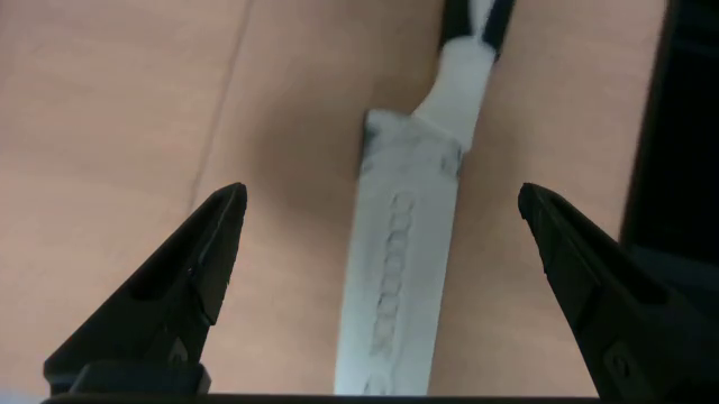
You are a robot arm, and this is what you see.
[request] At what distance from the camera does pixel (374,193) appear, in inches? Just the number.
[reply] 7.4
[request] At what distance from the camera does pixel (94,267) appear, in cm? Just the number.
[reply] 19.1
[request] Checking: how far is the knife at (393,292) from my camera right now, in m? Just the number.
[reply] 0.179
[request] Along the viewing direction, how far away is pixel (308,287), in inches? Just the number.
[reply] 7.6
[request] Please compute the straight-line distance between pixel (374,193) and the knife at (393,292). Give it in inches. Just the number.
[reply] 2.0
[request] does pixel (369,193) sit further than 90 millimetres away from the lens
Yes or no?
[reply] Yes.
